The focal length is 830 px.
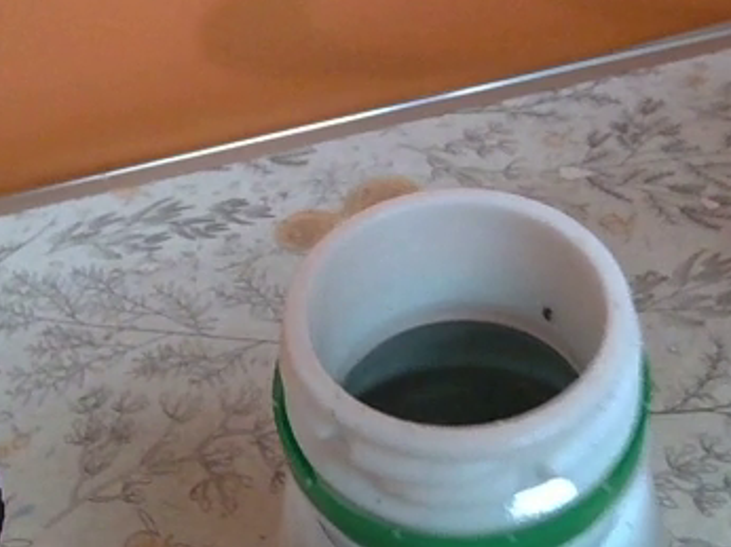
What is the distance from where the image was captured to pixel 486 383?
9.7cm

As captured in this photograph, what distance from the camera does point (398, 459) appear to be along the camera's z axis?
2.91 inches

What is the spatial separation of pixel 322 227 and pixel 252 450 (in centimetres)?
12.1

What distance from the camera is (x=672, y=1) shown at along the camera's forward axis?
49.2cm

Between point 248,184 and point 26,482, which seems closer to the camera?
point 26,482

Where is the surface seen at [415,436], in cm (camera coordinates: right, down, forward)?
(0.4, 1.4, 7.3)

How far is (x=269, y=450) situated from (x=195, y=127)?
0.224m

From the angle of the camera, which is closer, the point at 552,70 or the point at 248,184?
the point at 248,184

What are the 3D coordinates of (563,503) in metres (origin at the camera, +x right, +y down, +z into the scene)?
(0.018, 0.021, 0.078)

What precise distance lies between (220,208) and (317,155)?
0.059 metres

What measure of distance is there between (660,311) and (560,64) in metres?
0.205

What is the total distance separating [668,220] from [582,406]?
31.8 centimetres

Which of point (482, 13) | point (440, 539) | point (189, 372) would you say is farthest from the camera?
point (482, 13)

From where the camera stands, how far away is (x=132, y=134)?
45.9 cm

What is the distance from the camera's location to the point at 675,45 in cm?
47.9

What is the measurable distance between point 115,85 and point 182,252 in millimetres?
115

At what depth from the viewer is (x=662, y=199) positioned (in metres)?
0.380

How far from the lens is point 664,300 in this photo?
0.337 meters

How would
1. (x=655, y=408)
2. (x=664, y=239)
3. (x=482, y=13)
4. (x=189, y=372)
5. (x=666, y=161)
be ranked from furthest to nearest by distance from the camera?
(x=482, y=13) > (x=666, y=161) > (x=664, y=239) > (x=189, y=372) > (x=655, y=408)

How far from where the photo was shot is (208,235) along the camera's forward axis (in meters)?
0.394

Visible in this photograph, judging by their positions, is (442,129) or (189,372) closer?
(189,372)

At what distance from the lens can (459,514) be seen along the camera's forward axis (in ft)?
0.248

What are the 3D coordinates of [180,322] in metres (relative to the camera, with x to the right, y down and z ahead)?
(-0.079, 0.020, 0.357)
